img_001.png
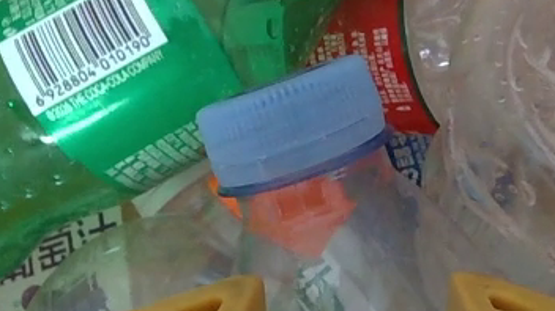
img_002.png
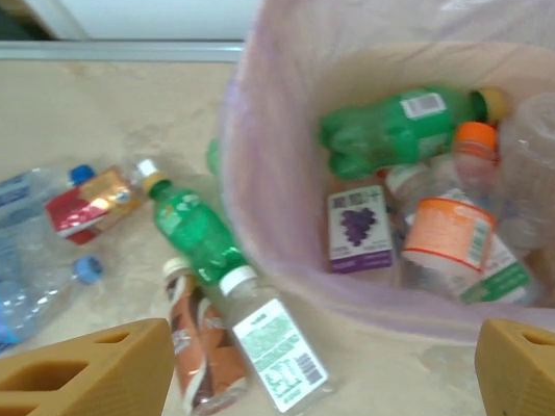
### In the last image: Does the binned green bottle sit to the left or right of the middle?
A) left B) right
B

